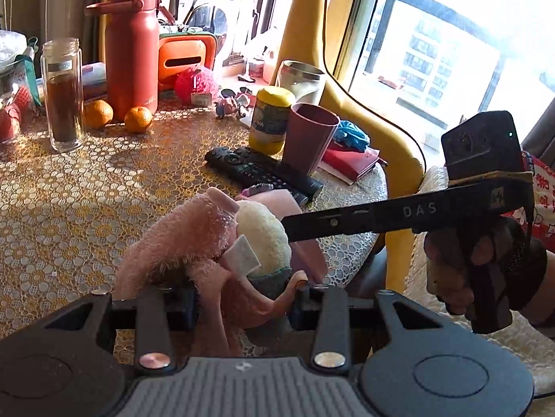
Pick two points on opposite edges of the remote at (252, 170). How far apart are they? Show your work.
Physical size ≈ 17.2 cm
Edges: (209, 151), (314, 197)
Size in the image = sqrt((314 - 209)^2 + (197 - 151)^2) = 115 px
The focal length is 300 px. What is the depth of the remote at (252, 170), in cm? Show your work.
Depth = focal length * physical size / size in the image = 300 * 17.2 / 115 = 44.9 cm
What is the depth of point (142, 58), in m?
0.46
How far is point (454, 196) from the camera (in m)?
0.14
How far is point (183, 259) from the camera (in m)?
0.12
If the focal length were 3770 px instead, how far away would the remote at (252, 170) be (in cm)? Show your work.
Depth = focal length * physical size / size in the image = 3770 * 17.2 / 115 = 563.9 cm
